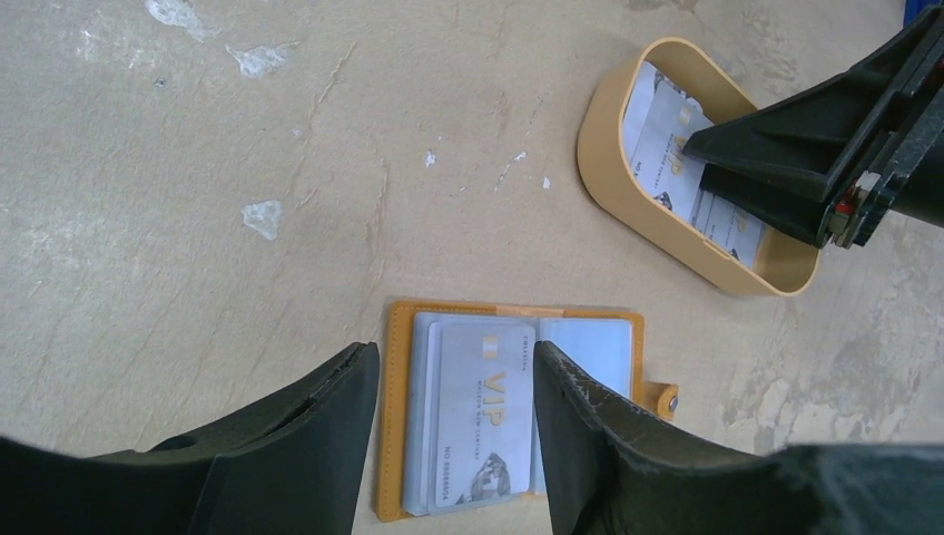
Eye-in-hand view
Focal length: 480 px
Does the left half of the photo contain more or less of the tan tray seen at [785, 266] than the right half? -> less
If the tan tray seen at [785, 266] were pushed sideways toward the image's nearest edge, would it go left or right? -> right
